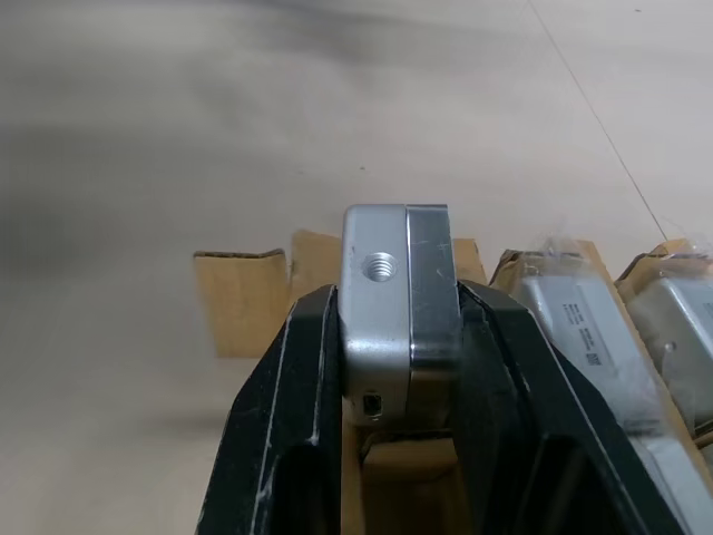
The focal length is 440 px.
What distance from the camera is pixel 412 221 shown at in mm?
92

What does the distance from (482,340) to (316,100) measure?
0.20m

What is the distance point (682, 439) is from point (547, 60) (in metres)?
0.28

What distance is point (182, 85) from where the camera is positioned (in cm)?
23.8

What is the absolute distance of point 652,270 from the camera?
0.14 meters

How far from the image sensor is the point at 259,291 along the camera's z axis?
0.12 m

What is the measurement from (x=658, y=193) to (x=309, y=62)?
208 mm

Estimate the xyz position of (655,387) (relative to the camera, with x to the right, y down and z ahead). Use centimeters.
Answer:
(7.6, 3.0, 10.7)

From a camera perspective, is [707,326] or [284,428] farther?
[707,326]

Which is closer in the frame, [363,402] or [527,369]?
[527,369]

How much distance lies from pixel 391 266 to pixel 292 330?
0.078 ft

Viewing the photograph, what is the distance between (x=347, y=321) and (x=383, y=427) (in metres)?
0.03

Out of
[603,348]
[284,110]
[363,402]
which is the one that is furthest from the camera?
[284,110]

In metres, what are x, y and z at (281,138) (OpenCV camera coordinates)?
(-0.034, -0.063, 0.220)

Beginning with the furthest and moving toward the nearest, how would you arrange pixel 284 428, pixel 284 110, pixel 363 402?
pixel 284 110 > pixel 363 402 > pixel 284 428

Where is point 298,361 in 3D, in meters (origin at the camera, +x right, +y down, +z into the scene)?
(-0.008, 0.015, 0.067)

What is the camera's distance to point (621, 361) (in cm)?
11.0

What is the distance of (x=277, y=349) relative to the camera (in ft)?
0.23

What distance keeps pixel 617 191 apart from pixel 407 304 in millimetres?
200

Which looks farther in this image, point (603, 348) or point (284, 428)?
point (603, 348)

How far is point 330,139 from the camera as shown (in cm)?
22.3

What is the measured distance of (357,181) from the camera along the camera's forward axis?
206 mm

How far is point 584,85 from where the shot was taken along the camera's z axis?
0.933 ft
